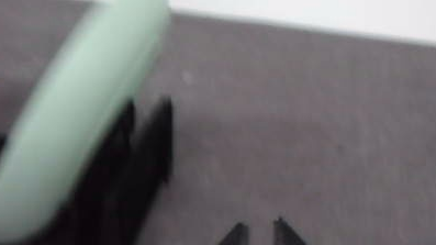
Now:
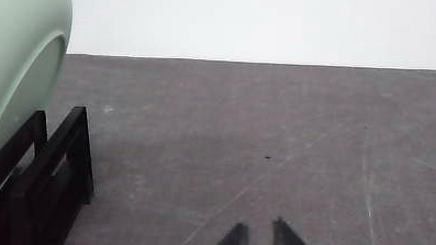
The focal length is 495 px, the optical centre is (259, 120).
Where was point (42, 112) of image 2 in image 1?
[131, 99]
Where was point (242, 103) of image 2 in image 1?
[319, 81]
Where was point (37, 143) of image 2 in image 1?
[126, 131]
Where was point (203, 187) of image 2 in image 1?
[274, 177]
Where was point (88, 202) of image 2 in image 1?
[167, 183]
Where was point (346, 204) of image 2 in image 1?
[415, 213]
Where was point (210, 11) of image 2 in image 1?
out of view
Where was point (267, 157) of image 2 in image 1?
[339, 148]
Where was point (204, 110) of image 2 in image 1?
[281, 86]
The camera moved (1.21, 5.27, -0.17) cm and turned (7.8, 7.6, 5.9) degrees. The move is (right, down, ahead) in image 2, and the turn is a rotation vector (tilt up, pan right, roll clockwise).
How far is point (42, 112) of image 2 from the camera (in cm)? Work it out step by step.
Match in image 1: (131, 99)
Lens distortion: small
With the camera's turn undone = (131, 99) rotated by (-7.8, -7.6, -5.9) degrees = (59, 185)
Parallax in y = 185 - 112 = 73 px
Pixels from centre = 185 - 120 = 65 px
Depth = (focal length × move down - pixels from centre × move ahead) / parallax = (495 × 5.27 - 65 × (-0.17)) / 73 = (2608.65 - (-11.05)) / 73 = 2619.7 / 73 = 35.9 cm
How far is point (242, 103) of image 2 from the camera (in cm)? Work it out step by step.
Match in image 1: (319, 81)
Lens distortion: small
With the camera's turn undone = (319, 81) rotated by (-7.8, -7.6, -5.9) degrees = (252, 146)
Parallax in y = 146 - 103 = 43 px
Pixels from centre = 146 - 120 = 26 px
Depth = (focal length × move down - pixels from centre × move ahead) / parallax = (495 × 5.27 - 26 × (-0.17)) / 43 = (2608.65 - (-4.42)) / 43 = 2613.07 / 43 = 60.8 cm
